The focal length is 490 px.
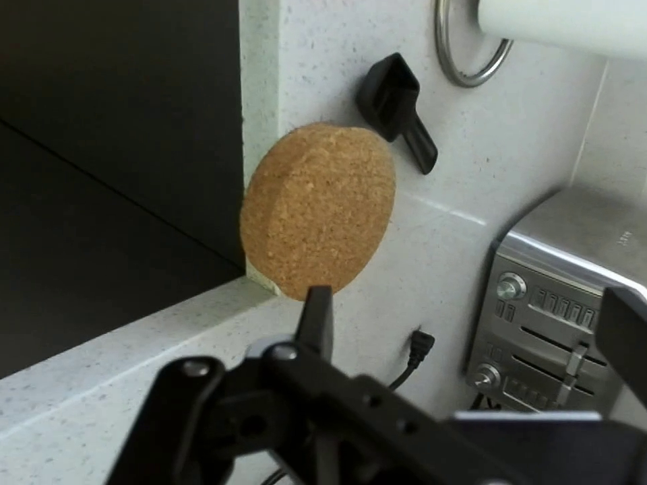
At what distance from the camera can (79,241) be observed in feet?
1.363

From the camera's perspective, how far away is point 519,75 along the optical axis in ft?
1.587

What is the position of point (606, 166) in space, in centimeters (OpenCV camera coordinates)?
(42.5, -11.4, 70.8)

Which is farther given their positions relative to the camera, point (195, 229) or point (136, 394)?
point (195, 229)

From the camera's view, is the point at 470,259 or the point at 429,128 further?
the point at 470,259

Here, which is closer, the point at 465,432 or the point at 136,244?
the point at 465,432

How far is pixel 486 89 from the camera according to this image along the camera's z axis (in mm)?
443

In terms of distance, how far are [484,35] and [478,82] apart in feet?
0.124

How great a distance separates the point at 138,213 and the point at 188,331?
202 millimetres

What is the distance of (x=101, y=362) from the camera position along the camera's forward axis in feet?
0.915

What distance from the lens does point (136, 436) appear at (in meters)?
0.090

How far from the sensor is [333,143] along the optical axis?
277 mm

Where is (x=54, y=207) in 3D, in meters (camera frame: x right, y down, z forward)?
(-0.241, -0.032, 0.473)

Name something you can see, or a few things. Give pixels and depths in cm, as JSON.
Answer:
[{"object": "black scoop", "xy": [391, 95], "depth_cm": 33.5}, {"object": "lid", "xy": [325, 208], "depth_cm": 28.7}]

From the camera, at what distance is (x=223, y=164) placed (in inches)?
13.59

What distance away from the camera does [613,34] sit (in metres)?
0.304

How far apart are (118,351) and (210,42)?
189 millimetres

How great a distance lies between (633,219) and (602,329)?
0.571 metres
